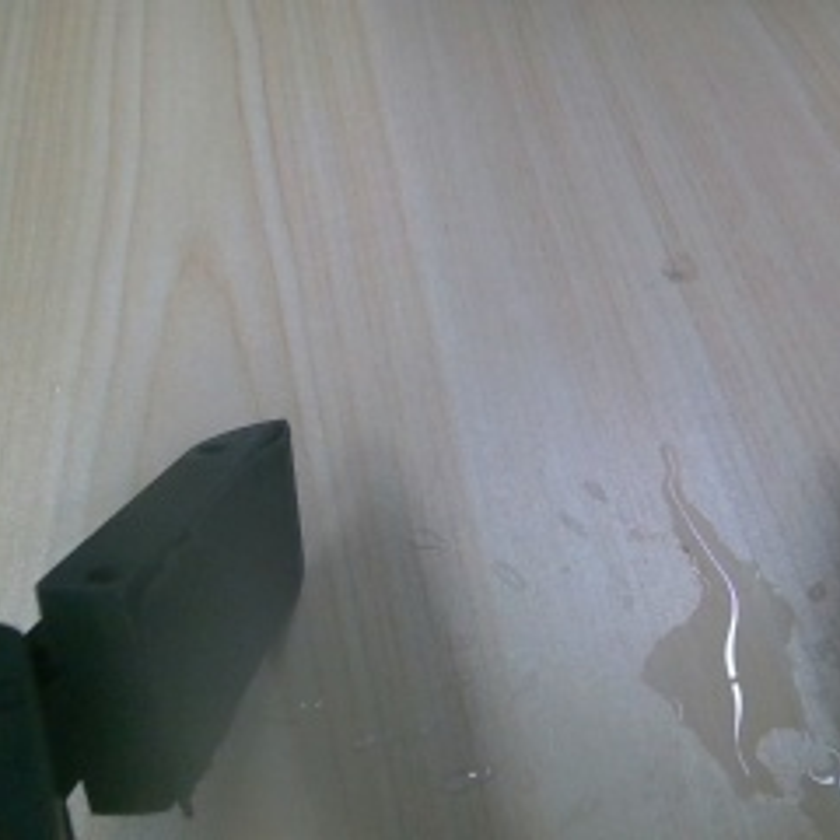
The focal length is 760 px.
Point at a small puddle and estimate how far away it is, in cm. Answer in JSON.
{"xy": [715, 670], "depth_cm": 9.6}
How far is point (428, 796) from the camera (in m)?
0.089
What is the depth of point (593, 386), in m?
0.116
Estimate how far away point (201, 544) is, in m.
0.064
